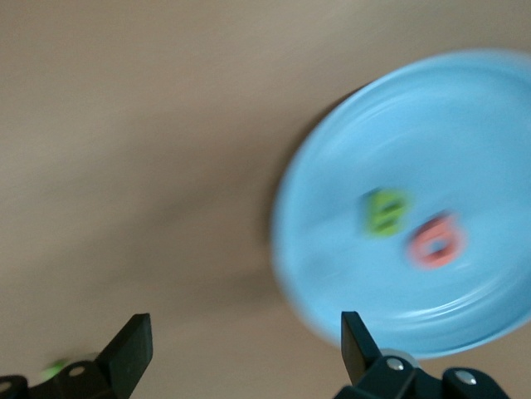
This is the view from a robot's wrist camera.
[request] Lateral shift needed to align the end effector with the blue plate at x=465, y=125 in centimeters?
[reply] The TCP must translate sideways to align with the blue plate at x=465, y=125, by 13.2 centimetres right.
[request] Question for the scene: gripper goes 8.2 centimetres ahead in its facing direction — is the blue plate at x=465, y=125 still beyond it?
[reply] no
[request] Tool frame: the blue plate at x=465, y=125's up/down offset from the tool axis in centimeters?
[reply] In the wrist view, the vertical jog that puts the tool tip in line with the blue plate at x=465, y=125 is 10.2 centimetres up.
